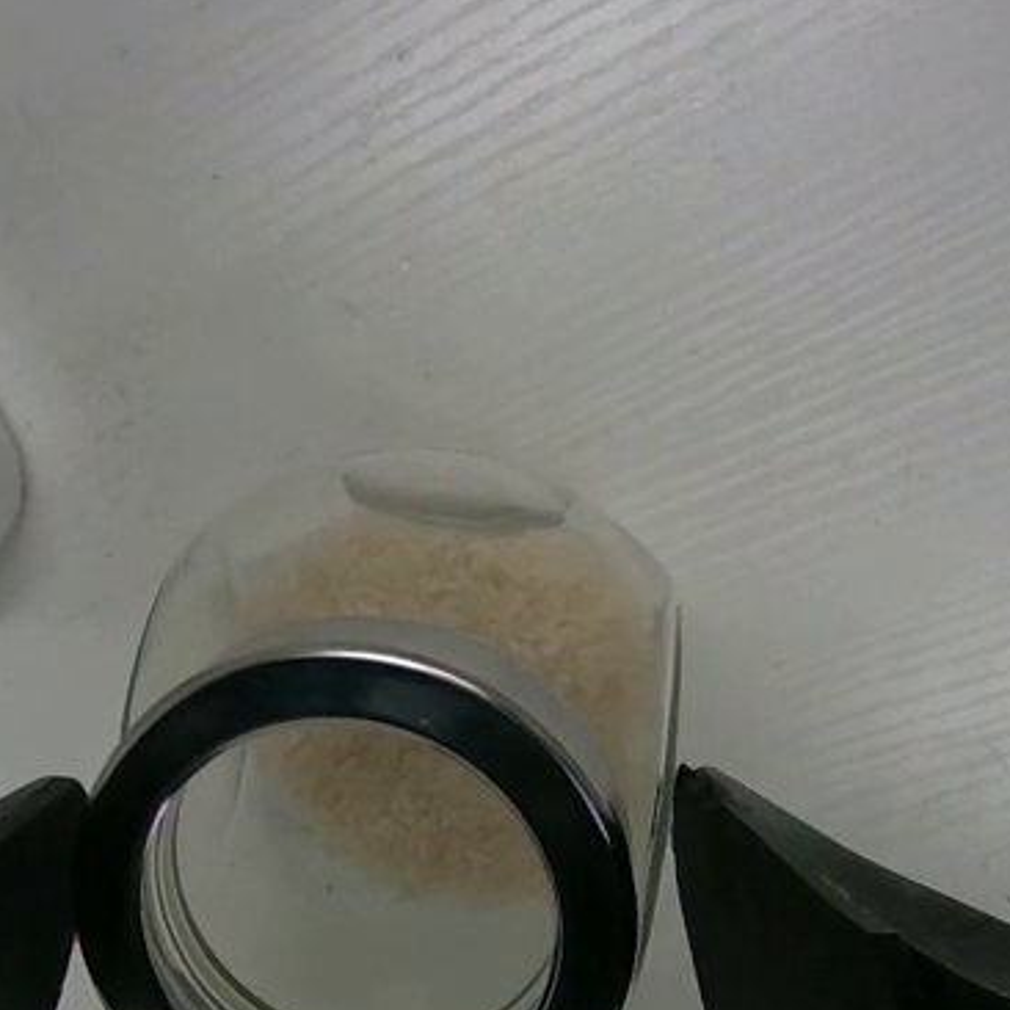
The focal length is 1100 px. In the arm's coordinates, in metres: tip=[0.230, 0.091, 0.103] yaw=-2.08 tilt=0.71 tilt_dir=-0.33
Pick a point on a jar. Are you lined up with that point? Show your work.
Jar: pixel (431, 969)
Spot straight below the gripper: (452, 679)
Gap right in the image ≈ -0.005 m
Gap up in the image ≈ -0.066 m
Image right, in the arm's axes = (cos(yaw), sin(yaw)) = (cos(-2.08), sin(-2.08)) = (-0.487, -0.873)
Image up, in the arm's axes = (-sin(yaw), cos(yaw)) = (0.873, -0.487)
Move = gap right · image right + gap up · image up = -0.005 · (-0.487, -0.873) + (-0.066) · (0.873, -0.487) = (-0.055, 0.037) m
Goal = tip + move = (0.230, 0.091) + (-0.055, 0.037) = (0.175, 0.128) m
Length of the move = √((-0.055)² + 0.037²) = 0.066 m
Lined up (within 0.02 m)? 0.066 ≥ 0.02, so no
